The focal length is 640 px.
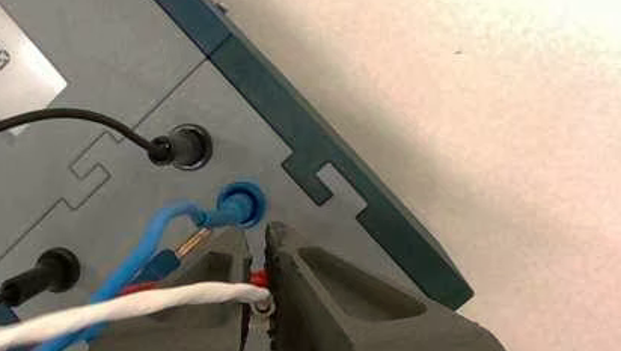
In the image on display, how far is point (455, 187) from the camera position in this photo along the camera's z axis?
0.885 feet

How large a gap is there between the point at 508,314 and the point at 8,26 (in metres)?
0.217

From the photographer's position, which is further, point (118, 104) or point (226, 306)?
point (118, 104)

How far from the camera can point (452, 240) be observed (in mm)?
271

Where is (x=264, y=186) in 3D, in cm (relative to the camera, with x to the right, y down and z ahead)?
(-1.4, 0.3, 18.8)

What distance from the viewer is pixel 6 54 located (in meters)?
0.191

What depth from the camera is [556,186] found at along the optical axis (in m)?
0.267

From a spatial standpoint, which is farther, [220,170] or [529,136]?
[529,136]

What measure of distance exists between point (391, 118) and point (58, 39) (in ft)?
0.451

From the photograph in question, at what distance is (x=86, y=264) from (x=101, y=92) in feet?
0.176

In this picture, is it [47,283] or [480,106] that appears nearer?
[47,283]

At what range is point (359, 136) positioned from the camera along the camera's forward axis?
0.891ft

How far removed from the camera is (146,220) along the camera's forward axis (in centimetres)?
19.1

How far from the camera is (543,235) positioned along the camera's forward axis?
269 millimetres

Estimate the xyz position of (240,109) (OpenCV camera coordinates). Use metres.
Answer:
(-0.021, -0.020, 0.187)

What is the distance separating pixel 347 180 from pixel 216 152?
0.039 meters

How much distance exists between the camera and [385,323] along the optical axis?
0.090m
